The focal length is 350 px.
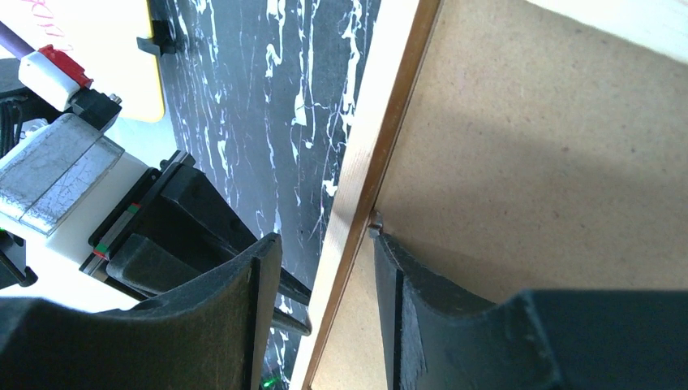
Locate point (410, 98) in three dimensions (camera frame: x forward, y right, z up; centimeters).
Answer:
(12.1, 2.3, 3.4)

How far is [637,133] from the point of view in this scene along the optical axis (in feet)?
0.24

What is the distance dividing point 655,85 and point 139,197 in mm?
208

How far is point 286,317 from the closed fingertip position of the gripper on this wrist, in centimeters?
9.3

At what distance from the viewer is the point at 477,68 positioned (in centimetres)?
9.7

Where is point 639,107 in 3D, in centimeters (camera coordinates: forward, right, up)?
(7.1, 6.0, 1.9)

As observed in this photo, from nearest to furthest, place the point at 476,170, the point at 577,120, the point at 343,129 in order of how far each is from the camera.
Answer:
the point at 577,120 < the point at 476,170 < the point at 343,129

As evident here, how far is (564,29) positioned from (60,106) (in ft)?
0.57

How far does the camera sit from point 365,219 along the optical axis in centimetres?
16.0

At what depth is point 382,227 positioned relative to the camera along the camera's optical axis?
0.503 feet

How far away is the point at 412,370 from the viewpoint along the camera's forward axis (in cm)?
7.3

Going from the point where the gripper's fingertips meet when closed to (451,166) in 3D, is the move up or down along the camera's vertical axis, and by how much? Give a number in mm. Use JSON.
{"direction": "up", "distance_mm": 28}

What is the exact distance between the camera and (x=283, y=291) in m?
0.23

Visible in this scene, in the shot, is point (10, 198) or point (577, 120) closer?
point (577, 120)

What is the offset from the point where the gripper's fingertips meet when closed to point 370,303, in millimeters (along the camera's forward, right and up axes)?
(31, 21, -36)

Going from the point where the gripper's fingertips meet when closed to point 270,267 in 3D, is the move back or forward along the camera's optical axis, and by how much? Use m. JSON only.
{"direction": "back", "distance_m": 0.025}

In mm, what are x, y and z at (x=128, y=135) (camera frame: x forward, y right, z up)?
(583, -361, 106)

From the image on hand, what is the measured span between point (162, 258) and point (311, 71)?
0.12 meters

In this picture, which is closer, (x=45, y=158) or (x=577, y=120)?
(x=577, y=120)

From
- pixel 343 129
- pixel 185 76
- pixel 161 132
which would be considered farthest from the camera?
pixel 161 132

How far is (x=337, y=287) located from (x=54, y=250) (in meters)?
0.14

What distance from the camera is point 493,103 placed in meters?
0.10

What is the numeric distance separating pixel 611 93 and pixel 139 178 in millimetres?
202

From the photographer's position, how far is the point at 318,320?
218mm

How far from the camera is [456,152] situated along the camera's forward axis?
111mm

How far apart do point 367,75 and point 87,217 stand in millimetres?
147

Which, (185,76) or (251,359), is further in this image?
(185,76)
